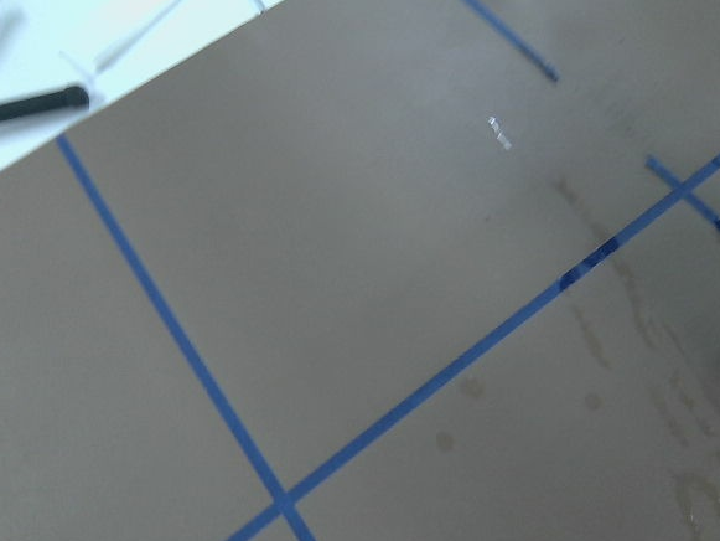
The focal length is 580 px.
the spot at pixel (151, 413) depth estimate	45 centimeters
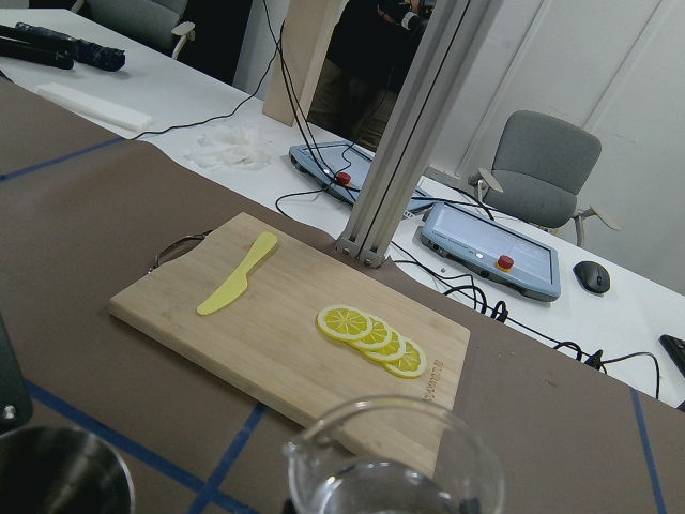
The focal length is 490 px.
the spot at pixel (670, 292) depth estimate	124 centimeters
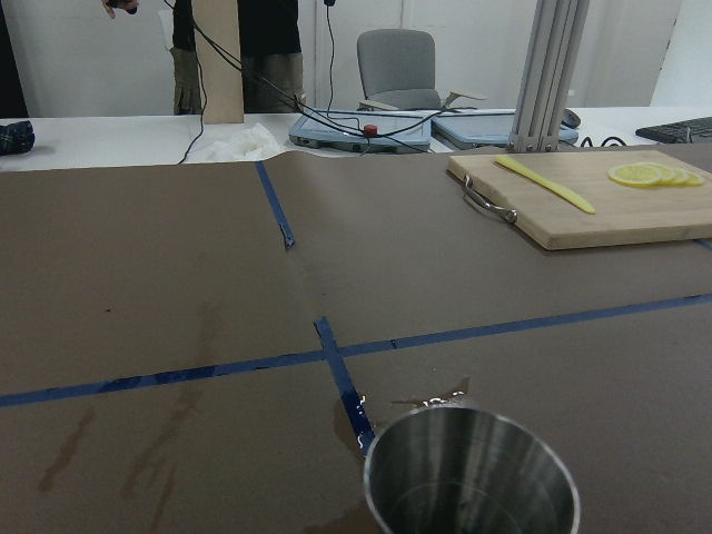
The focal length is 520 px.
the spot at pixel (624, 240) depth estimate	50 centimeters
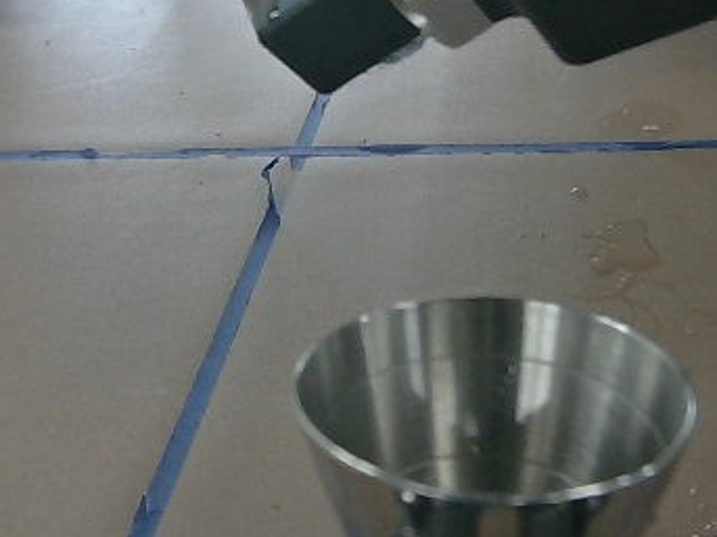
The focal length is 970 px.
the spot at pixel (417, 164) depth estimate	56 centimeters
